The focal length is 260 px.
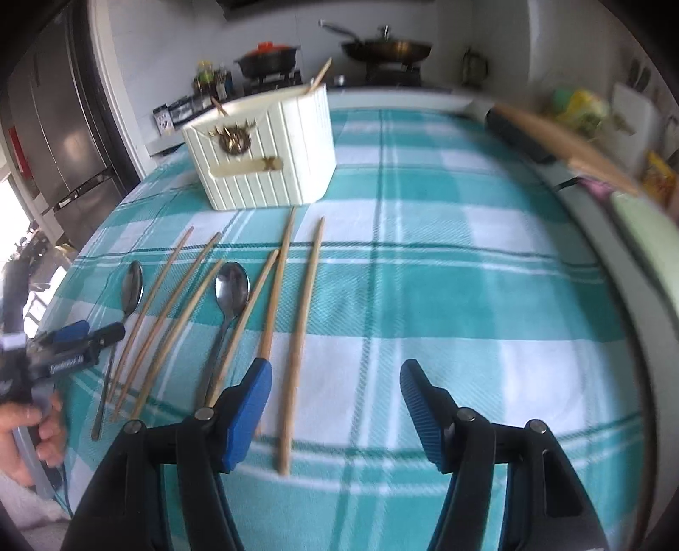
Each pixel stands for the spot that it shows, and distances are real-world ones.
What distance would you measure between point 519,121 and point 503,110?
83 millimetres

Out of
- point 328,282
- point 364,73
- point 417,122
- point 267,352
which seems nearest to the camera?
point 267,352

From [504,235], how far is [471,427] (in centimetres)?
23.3

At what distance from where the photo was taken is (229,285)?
20.3 cm

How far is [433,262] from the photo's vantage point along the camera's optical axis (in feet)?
0.705

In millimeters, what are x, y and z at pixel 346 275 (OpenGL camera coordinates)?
(9, 14, -217)

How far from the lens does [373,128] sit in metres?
0.455

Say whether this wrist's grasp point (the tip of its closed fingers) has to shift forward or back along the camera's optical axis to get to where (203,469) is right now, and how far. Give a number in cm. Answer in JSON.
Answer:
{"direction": "back", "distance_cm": 8.0}

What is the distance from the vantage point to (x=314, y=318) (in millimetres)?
194

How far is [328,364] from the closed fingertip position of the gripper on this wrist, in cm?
4.2

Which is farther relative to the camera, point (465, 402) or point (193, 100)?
point (193, 100)

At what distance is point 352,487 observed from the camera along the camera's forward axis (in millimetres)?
118

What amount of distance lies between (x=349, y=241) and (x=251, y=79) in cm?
90.8

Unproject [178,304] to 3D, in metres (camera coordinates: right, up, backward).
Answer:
(-0.150, -0.011, -0.219)

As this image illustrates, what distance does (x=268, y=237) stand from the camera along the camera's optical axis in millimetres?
261

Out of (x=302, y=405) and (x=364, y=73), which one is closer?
(x=302, y=405)

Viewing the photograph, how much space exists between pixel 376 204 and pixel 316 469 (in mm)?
257

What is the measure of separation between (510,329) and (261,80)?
40.66 inches

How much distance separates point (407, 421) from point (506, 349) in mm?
89

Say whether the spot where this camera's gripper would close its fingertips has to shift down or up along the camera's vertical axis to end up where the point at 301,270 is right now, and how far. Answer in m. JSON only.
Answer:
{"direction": "up", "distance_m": 0.056}

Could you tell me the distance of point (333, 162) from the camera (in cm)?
32.7

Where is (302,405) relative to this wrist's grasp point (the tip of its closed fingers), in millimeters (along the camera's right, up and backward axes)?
(-22, -35, -24)

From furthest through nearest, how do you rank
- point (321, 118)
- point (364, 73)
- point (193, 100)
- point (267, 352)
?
point (364, 73)
point (193, 100)
point (321, 118)
point (267, 352)

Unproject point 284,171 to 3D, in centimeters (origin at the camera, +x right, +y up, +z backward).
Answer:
(-5.3, 12.9, -25.4)

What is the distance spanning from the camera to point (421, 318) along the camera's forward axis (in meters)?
0.182

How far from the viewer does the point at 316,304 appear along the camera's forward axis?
0.662ft
